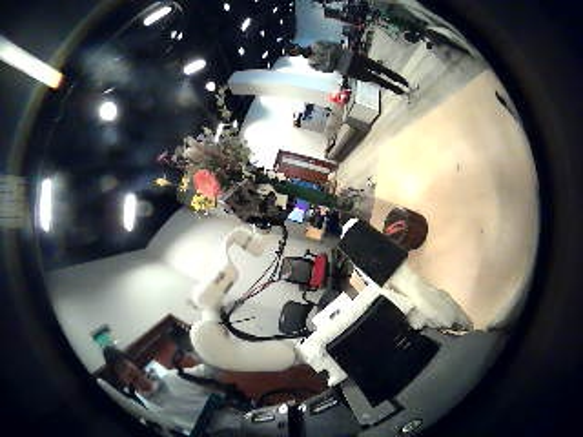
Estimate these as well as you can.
Query: What is the depth value of point (294, 312)?
Result: approx. 1.40 meters
Query: Is point (274, 104) nearer than 2 meters to the camera or not?
Result: no
Query: how about point (279, 137), is it farther than 8 meters from the camera
Result: no
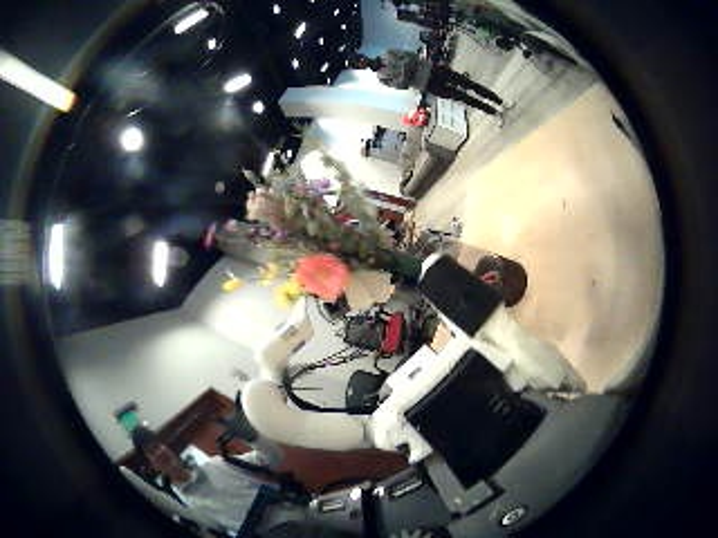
Query: What is the depth value of point (247, 292)?
Result: approx. 2.49 meters
Query: Is point (393, 202) nearer than 7 meters to the camera or not?
Result: yes
Query: how about point (364, 305), is it farther than 0.74 meters from the camera
Result: no
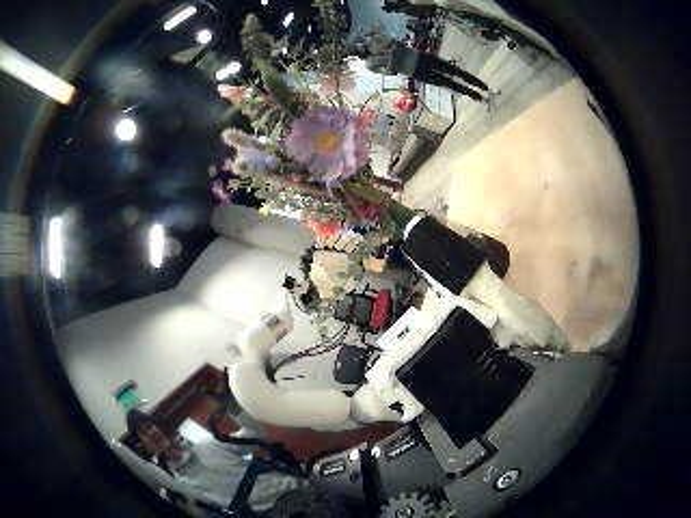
Query: What is the depth value of point (439, 139)?
Result: approx. 2.08 meters
Query: Is point (212, 283) nearer than 1 meter to the camera or not?
Result: no
Query: how about point (238, 324), is it farther than 1 meter from the camera
Result: yes
